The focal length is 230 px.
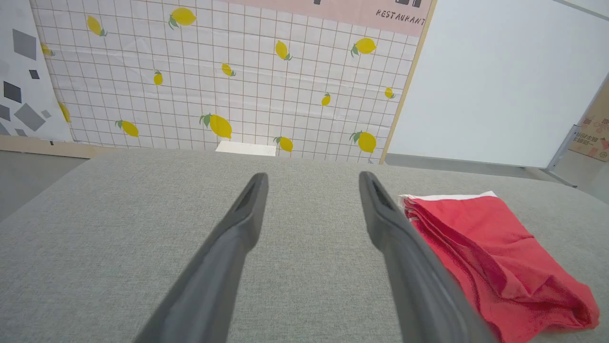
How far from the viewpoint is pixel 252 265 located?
22.2cm

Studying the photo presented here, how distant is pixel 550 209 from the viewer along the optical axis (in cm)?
38.7

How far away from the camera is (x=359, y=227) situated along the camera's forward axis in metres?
0.283

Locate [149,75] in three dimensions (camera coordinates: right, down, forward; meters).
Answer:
(-0.528, -0.296, 0.780)

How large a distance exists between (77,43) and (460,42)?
1.416m

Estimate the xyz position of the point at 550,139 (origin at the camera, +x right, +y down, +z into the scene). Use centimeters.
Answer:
(136.8, -12.6, 121.7)

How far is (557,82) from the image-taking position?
3.476 ft

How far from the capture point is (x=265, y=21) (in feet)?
2.395

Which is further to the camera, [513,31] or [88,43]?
[513,31]

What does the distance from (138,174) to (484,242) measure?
1.471 ft

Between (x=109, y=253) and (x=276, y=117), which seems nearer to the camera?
(x=109, y=253)

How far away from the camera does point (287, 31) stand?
0.748 m

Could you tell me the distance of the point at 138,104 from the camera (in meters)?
0.826

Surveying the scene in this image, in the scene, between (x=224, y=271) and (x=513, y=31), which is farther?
(x=513, y=31)

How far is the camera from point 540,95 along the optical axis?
109.1 centimetres

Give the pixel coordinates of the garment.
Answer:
(495,252)

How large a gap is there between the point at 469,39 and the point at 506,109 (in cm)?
43.7

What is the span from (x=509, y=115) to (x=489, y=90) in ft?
0.678
